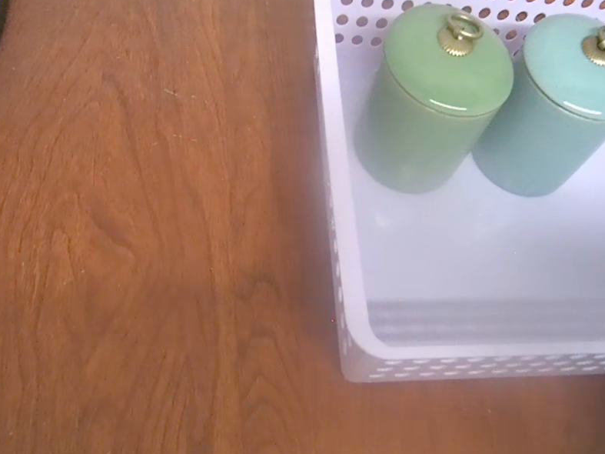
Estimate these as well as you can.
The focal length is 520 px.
farther of the point at <569, 190> and the point at <120, 199> = The point at <569, 190>.
farther of the point at <247, 408> and the point at <486, 223> = The point at <486, 223>.
farther of the point at <484, 408> and the point at <74, 84> = The point at <74, 84>.
